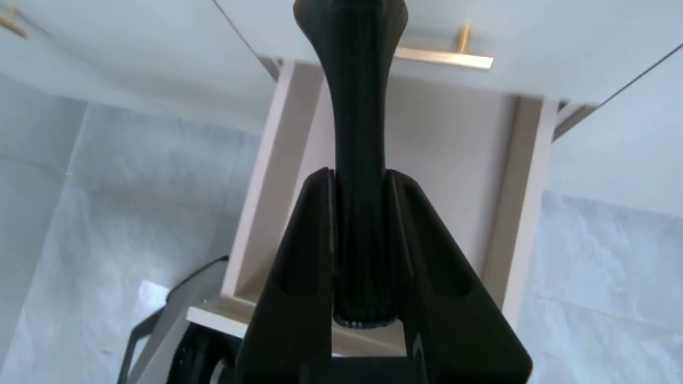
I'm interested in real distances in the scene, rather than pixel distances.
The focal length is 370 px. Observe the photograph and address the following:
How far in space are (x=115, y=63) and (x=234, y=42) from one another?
0.306 m

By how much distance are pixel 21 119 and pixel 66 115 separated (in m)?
0.130

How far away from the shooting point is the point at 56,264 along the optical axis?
44.99 inches

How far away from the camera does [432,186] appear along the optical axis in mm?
602

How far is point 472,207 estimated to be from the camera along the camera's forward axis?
0.592m

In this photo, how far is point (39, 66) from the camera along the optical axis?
75.2cm

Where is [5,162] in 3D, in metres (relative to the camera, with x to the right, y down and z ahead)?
(-0.925, -0.082, 0.991)

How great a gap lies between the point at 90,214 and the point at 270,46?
105.4 cm

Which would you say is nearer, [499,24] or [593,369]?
[499,24]

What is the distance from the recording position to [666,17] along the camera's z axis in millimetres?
230

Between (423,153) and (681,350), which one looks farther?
(681,350)

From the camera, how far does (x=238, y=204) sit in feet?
3.485

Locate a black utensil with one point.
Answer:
(355,90)

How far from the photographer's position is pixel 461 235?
1.932ft

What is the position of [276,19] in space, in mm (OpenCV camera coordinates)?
(-59, -157, 335)

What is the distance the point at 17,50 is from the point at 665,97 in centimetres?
95.6

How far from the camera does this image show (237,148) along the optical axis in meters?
1.099

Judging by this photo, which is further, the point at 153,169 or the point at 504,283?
the point at 153,169
